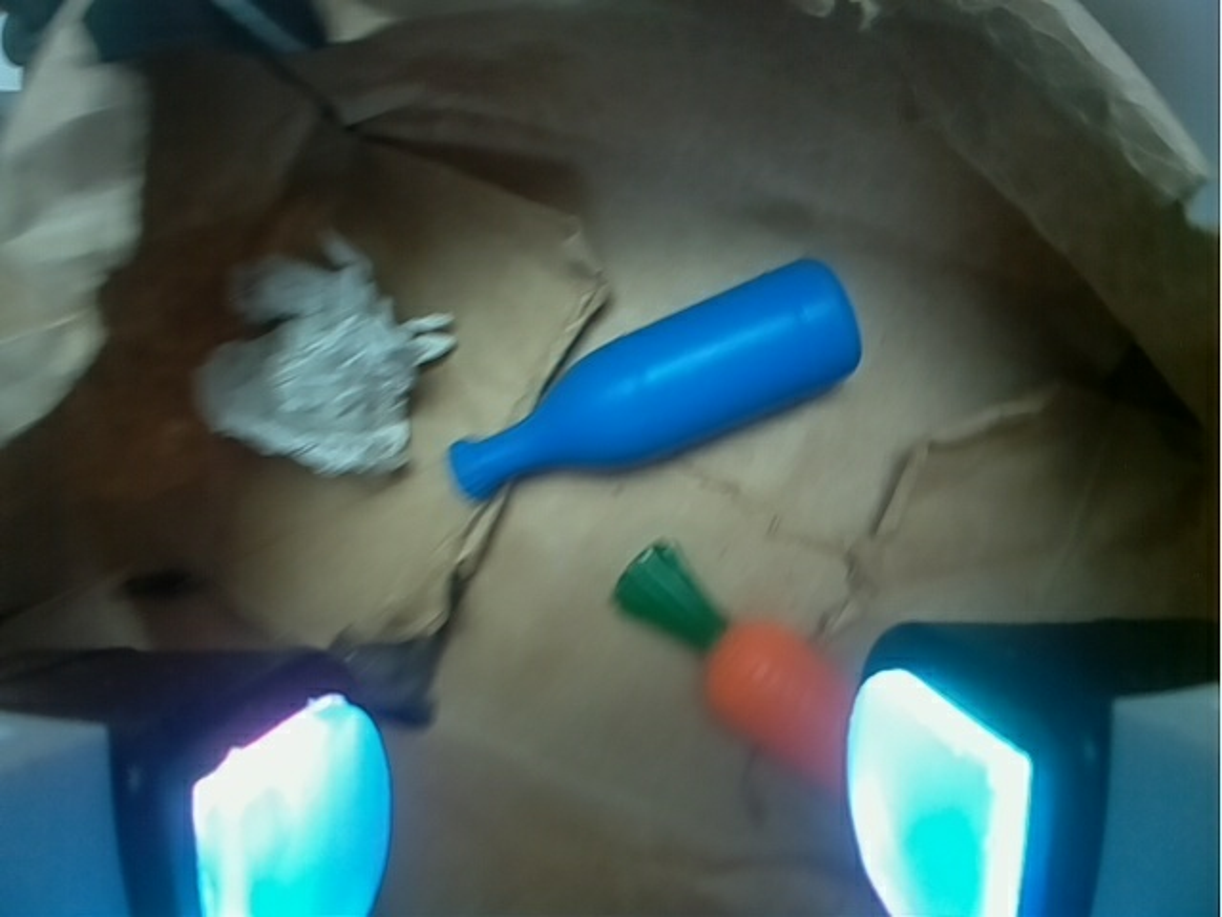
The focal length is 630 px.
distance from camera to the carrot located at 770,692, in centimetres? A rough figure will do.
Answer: 16 cm
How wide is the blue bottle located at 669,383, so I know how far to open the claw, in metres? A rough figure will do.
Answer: 0.03 m
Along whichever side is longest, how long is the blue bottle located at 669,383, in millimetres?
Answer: 110 mm
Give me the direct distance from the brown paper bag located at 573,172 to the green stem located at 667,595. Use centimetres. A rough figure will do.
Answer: 12 cm
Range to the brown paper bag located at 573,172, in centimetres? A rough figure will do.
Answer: 18 cm
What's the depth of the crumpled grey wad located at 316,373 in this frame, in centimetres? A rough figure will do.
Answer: 16 cm
